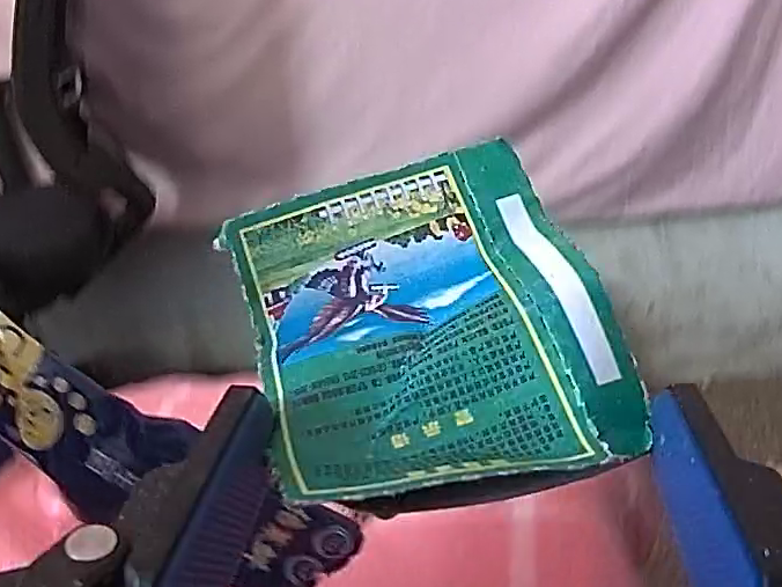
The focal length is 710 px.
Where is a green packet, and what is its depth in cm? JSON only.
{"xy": [437, 334], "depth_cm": 12.4}
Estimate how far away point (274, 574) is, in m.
0.19
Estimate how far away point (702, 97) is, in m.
0.98
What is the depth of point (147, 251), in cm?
124.6
